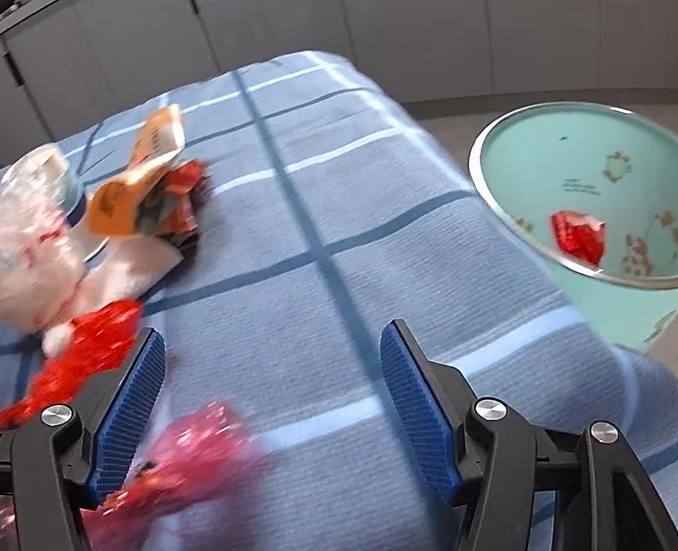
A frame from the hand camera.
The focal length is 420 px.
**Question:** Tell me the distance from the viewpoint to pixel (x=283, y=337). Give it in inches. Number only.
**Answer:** 8.2

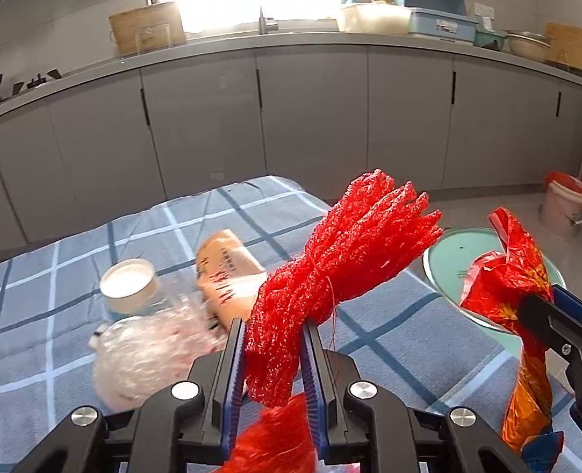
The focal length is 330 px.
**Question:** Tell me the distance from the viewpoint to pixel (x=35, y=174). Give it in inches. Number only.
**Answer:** 43.5

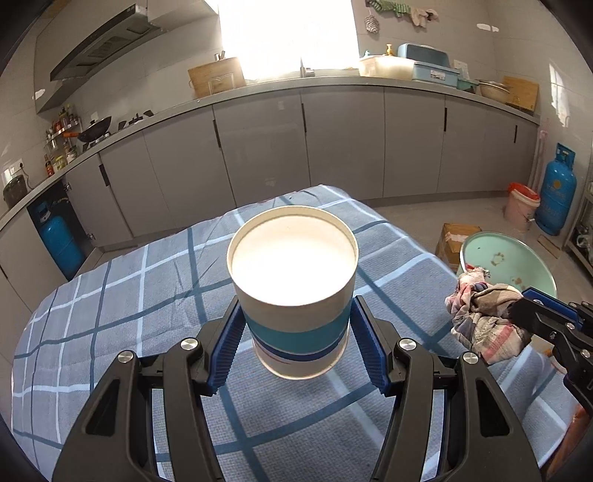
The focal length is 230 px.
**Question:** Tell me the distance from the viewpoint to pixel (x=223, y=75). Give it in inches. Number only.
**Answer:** 43.4

